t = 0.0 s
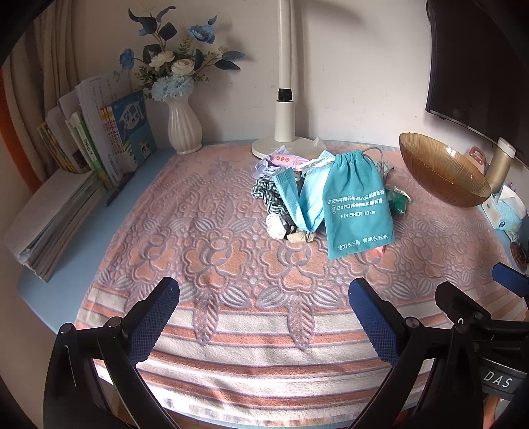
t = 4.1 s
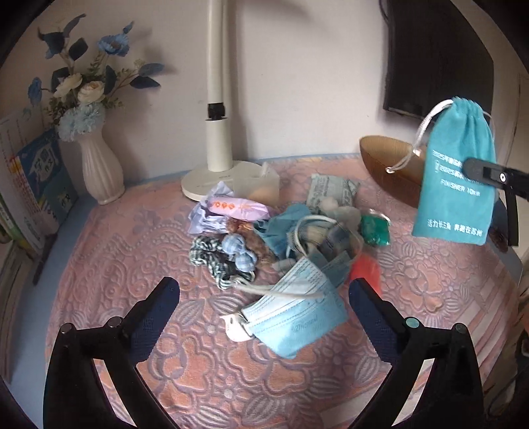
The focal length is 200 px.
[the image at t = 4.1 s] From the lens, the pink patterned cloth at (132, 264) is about 8.6 in away.
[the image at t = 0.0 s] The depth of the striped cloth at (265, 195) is 12.3 in.
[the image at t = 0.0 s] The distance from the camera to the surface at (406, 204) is 10.7 in.
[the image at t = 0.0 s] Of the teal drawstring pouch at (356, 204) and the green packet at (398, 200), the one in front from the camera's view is the teal drawstring pouch.
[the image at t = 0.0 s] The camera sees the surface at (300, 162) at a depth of 11.4 in.
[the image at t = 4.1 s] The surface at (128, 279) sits 8.0 in from the camera.
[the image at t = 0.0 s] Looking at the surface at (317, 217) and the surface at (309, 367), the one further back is the surface at (317, 217).
